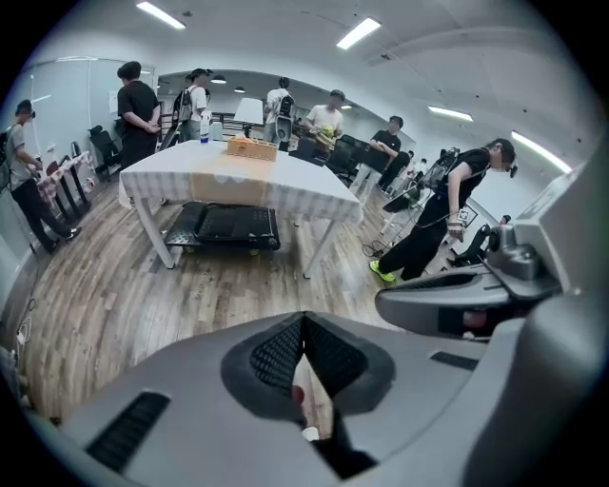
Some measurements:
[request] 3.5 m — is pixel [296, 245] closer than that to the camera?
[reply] Yes
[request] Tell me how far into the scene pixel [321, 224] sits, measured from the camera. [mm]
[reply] 1868 mm
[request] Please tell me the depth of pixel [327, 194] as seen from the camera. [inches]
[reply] 25.4 in
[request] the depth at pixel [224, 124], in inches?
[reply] 116.3 in
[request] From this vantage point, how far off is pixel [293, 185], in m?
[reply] 0.595 m
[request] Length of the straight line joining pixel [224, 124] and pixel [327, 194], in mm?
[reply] 4437 mm
